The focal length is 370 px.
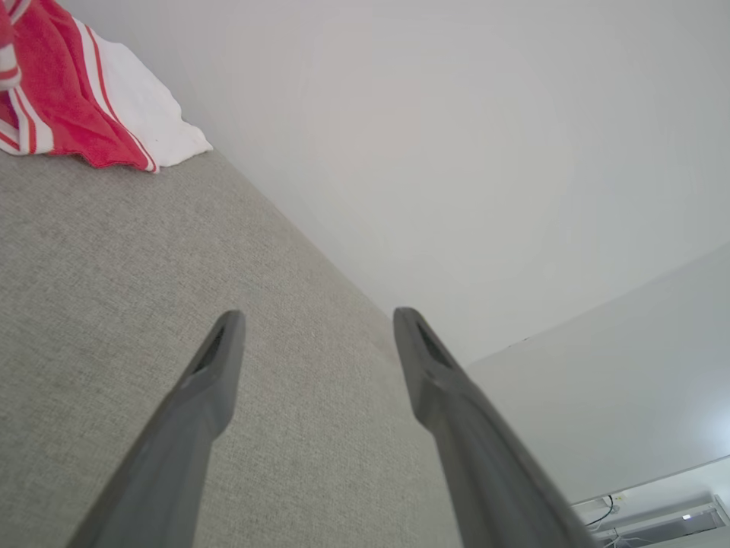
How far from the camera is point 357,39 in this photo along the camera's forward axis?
45.4 cm

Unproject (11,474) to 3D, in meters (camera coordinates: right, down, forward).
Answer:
(-0.129, 0.074, 0.119)

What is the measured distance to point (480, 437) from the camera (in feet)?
0.217

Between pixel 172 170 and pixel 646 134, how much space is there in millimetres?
660

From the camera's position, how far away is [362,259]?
659 mm

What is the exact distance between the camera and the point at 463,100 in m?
0.517

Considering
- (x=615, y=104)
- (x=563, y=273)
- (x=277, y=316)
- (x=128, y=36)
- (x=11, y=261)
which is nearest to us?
(x=11, y=261)

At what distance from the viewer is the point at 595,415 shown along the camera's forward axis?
1.091 metres

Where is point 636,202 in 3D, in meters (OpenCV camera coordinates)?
(0.449, -0.120, 0.654)

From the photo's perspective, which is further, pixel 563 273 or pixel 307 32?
pixel 563 273

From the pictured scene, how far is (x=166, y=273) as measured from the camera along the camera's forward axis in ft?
0.707

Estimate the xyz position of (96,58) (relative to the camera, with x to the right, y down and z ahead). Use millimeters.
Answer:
(-203, -165, 252)

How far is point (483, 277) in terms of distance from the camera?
0.716m

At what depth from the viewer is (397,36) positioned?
1.499 feet

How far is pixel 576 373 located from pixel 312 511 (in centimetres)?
92.0

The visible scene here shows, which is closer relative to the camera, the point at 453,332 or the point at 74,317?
the point at 74,317

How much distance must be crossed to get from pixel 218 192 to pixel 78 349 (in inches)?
7.47

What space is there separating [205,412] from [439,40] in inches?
20.72

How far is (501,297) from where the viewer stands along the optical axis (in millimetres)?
750

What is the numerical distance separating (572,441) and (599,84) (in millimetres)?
1043

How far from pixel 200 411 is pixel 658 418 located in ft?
4.675

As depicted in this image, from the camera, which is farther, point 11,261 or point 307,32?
point 307,32

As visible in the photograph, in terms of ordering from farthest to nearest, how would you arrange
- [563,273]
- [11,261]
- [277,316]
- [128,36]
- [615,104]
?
[563,273] → [615,104] → [128,36] → [277,316] → [11,261]
